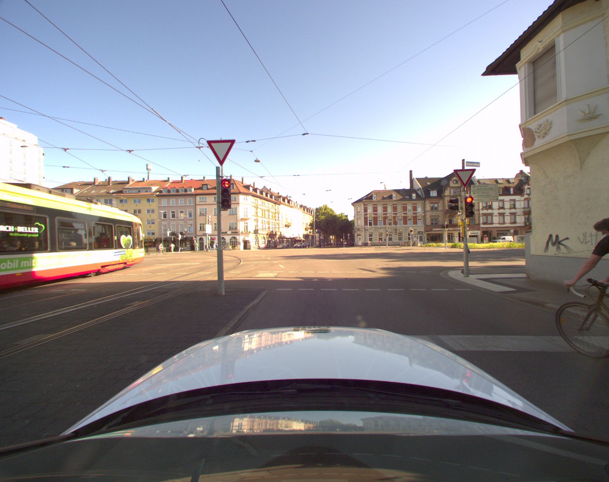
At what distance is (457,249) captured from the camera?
2623 cm

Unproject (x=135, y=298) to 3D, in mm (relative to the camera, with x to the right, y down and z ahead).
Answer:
(-4511, 1512, 5925)

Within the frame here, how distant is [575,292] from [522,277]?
20.8 ft

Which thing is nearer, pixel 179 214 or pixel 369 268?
pixel 369 268

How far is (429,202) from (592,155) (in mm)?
56782

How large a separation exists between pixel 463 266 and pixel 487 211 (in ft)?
191

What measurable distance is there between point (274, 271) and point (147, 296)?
545 cm

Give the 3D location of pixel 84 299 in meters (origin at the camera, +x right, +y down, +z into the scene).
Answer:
(-5.85, 1.54, 5.95)

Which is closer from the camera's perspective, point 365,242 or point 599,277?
point 599,277

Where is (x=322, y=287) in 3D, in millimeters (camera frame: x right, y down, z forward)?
(428, 1511, 7313)

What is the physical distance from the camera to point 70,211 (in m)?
8.88

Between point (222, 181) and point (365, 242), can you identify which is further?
point (365, 242)

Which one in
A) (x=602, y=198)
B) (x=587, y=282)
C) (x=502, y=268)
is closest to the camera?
(x=587, y=282)

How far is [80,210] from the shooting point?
9370 millimetres

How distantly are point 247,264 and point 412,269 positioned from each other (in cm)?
976

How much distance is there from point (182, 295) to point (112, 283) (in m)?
4.25

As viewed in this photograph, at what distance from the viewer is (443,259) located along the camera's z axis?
1645 centimetres

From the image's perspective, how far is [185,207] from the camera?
2296 inches

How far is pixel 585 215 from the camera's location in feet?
19.9

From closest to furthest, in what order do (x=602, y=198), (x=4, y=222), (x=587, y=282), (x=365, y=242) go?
1. (x=587, y=282)
2. (x=602, y=198)
3. (x=4, y=222)
4. (x=365, y=242)

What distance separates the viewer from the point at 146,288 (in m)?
7.28

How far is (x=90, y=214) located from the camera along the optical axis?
9.95 metres

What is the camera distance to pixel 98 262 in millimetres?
10404
